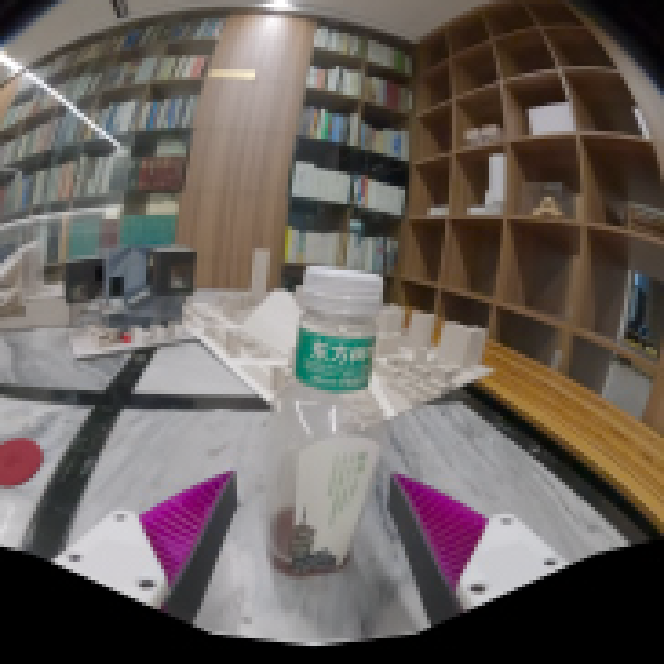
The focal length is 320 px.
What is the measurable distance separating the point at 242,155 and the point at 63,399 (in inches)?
82.94

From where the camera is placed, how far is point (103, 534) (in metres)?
0.068

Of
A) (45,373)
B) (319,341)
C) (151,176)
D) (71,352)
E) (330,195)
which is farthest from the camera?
(330,195)

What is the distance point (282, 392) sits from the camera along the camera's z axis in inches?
6.63

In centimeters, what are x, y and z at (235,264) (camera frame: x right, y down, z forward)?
(-66.5, -47.9, 212.1)

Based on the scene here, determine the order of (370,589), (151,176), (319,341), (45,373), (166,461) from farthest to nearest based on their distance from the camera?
(151,176)
(45,373)
(166,461)
(370,589)
(319,341)

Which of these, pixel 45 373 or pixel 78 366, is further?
pixel 78 366

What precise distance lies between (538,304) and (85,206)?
3.292 metres

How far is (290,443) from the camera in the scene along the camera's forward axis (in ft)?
0.496

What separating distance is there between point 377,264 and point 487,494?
233.9 centimetres

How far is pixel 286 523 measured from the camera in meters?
0.163

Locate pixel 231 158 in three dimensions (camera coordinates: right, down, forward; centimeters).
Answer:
(-67.7, -123.0, 191.7)

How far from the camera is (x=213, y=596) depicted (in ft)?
0.475

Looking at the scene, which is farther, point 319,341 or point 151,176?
point 151,176

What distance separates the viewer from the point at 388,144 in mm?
2252

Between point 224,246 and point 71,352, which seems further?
point 224,246

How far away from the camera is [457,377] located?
0.645 m

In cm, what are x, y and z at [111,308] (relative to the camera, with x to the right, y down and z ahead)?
(-45.8, -5.9, 55.0)

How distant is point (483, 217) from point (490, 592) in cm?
196.2

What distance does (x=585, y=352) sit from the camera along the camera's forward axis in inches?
58.95

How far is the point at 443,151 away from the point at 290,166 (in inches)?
52.34

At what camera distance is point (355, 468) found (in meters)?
0.154

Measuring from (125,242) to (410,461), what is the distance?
7.497ft
